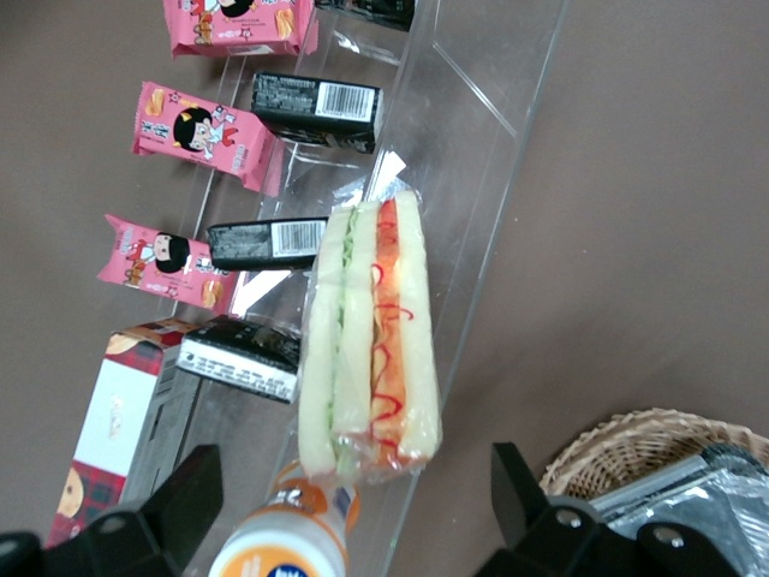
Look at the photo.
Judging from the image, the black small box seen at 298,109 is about 75 mm long.
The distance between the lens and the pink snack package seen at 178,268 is 354 mm.
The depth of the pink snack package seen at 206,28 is 345 mm.
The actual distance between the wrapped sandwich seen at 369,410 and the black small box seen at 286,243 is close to 138 mm.
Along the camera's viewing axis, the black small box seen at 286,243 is 270 mm out.
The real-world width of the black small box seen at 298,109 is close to 40 mm.
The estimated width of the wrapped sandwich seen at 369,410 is 51 mm.
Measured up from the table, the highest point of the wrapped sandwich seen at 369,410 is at 255 mm.
